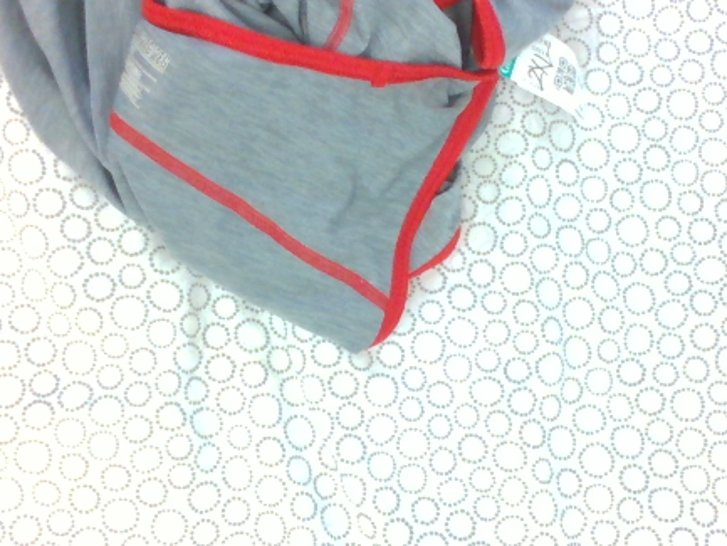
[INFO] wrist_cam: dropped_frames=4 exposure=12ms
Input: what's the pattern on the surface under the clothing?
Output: Circles made of small dots
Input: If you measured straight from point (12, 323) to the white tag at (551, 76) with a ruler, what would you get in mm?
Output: 298
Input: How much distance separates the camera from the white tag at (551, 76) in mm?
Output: 515
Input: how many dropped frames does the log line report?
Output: The log reports 4 dropped frames.
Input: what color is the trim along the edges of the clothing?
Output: The trim is red.
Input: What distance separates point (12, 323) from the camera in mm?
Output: 518
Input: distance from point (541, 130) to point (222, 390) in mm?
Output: 211
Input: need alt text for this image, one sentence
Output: A piece of gray clothing with red trim lies on a white surface with a dotted-circle pattern.
